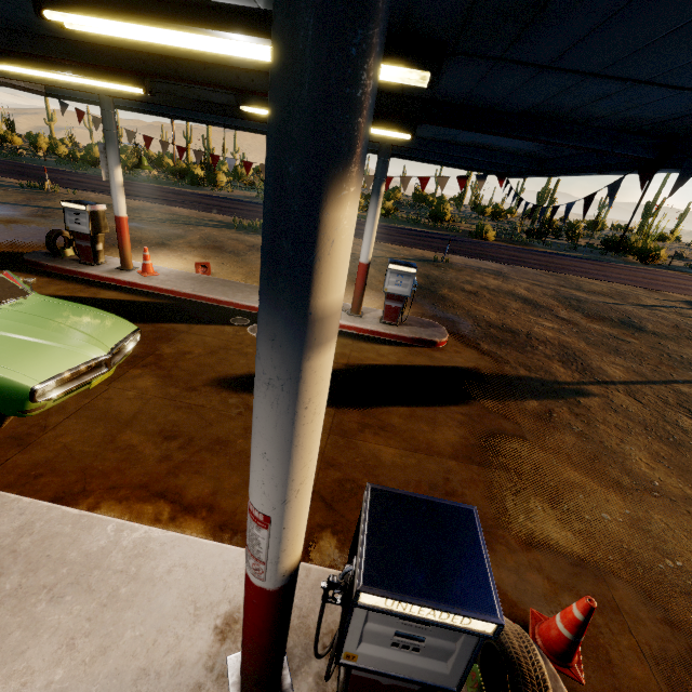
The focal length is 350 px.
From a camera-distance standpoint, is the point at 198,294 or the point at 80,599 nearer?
the point at 80,599

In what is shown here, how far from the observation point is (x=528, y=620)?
10.6 ft

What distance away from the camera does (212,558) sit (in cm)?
308

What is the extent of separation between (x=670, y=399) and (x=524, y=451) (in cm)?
497

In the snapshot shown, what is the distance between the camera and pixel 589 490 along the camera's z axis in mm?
4938

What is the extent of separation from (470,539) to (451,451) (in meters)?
3.41

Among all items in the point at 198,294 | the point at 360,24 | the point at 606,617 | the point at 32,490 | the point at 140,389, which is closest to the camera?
the point at 360,24

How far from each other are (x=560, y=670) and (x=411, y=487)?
6.66 feet

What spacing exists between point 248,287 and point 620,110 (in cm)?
832

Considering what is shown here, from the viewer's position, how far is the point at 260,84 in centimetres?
404

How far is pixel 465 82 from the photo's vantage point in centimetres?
310

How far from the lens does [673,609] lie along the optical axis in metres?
3.59

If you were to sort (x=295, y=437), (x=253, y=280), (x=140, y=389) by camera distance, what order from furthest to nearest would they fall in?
(x=253, y=280) → (x=140, y=389) → (x=295, y=437)

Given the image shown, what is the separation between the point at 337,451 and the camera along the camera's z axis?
4.84 metres

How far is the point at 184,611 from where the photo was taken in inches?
106

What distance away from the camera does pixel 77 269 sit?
345 inches

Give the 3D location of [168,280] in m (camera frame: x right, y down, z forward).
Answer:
(-4.66, -1.71, 9.07)

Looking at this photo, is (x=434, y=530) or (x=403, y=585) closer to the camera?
(x=403, y=585)

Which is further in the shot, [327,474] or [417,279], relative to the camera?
[417,279]

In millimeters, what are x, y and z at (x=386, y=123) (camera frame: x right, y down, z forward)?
(656, -3595, 5598)

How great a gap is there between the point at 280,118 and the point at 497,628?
2.16m

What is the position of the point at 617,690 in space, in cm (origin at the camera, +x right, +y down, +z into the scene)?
(225, 284, 286)

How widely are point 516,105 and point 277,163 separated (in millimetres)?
3813
